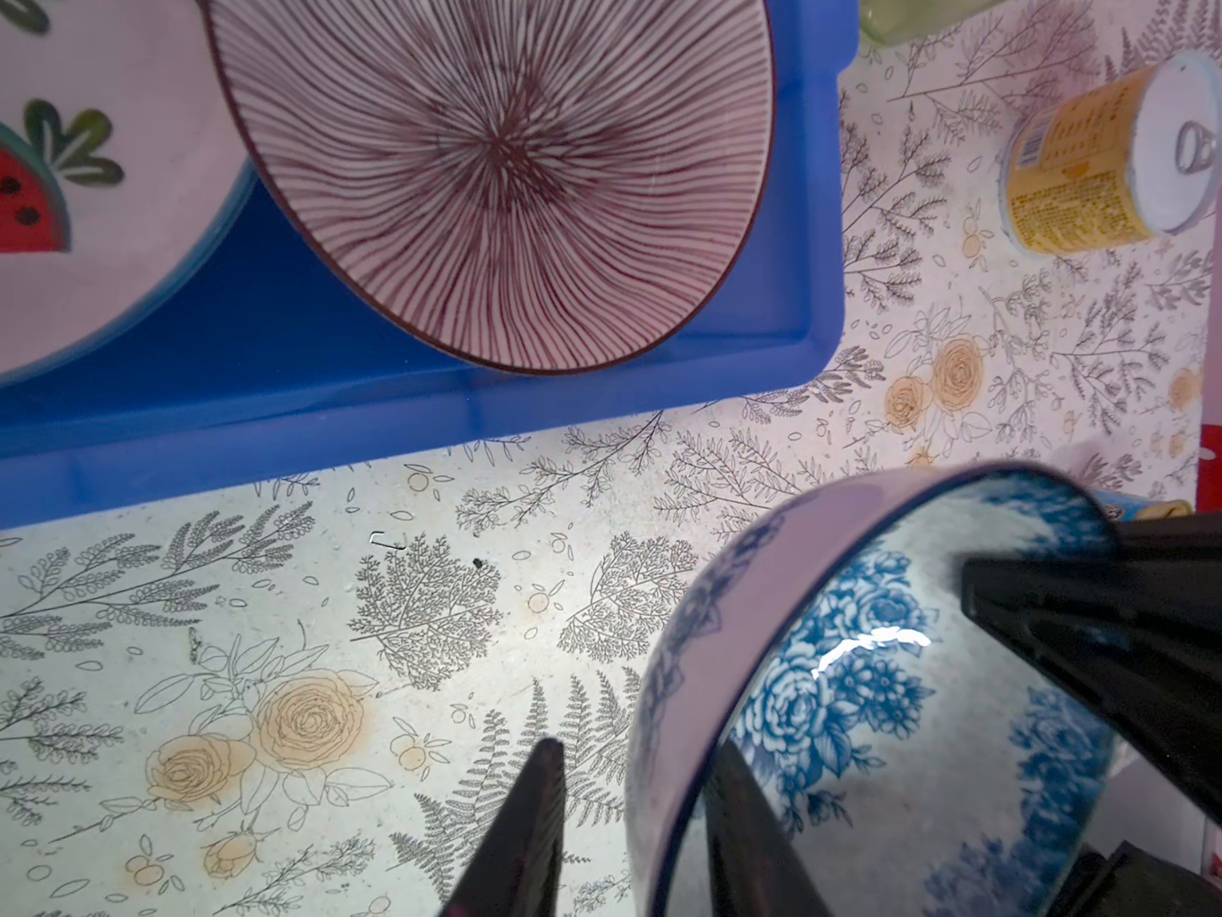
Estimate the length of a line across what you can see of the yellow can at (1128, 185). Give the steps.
Physical span ≈ 7.2 cm
Endpoints: (1089, 92), (1150, 237)
Span in the image = √((1150 − 1089)² + (237 − 92)²) = 157 px
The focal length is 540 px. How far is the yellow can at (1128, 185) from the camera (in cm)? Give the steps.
Distance from the camera = focal length × physical span ÷ span in the image = 540 × 7.2 ÷ 157 = 24.8 cm
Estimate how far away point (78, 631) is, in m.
0.19
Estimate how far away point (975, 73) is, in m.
0.28
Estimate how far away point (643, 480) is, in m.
0.25
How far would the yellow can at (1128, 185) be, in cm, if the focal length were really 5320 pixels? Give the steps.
Distance from the camera = focal length × physical span ÷ span in the image = 5320 × 7.2 ÷ 157 = 244.0 cm
